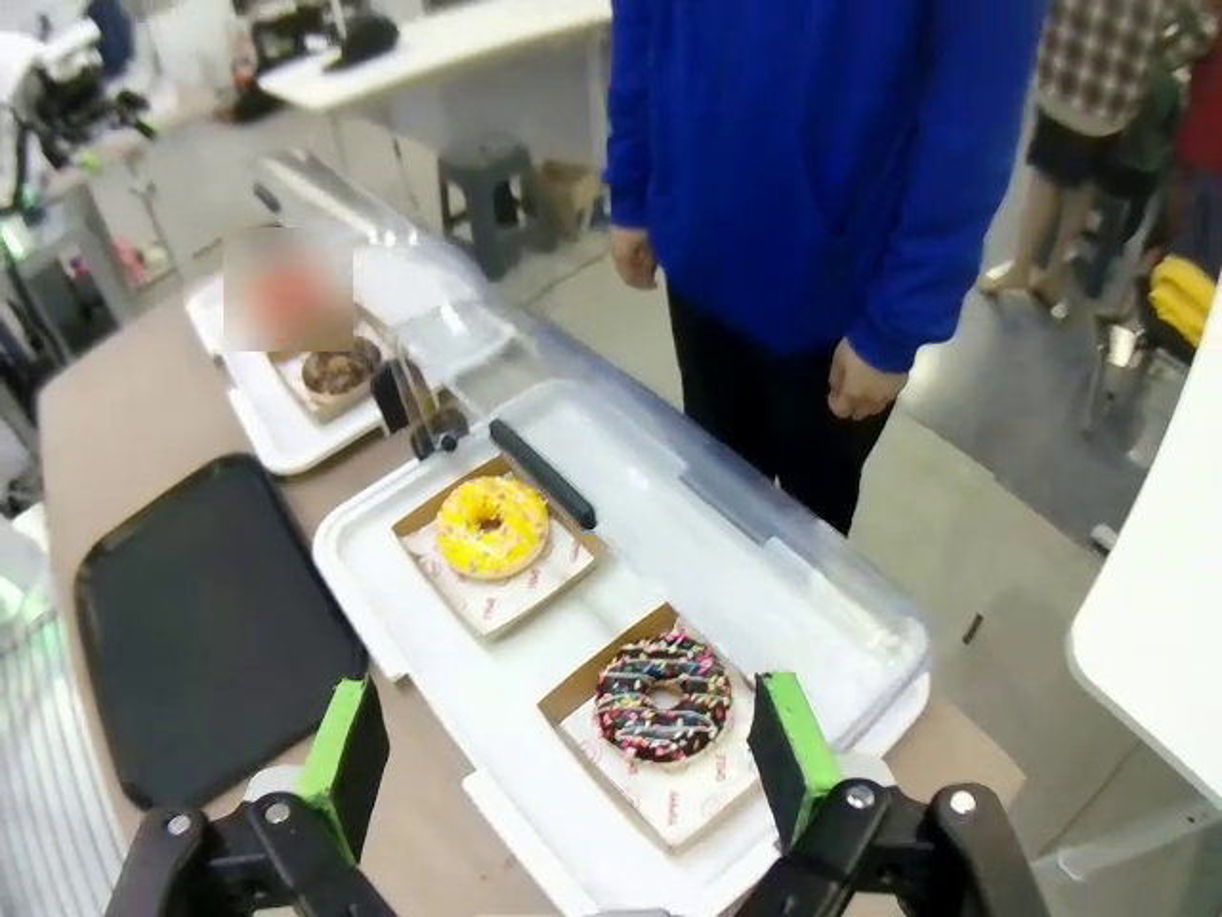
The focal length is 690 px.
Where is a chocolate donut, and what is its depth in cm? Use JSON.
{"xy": [652, 734], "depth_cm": 43.5}
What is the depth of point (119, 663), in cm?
52.8
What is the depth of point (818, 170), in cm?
61.5
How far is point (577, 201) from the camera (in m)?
2.485
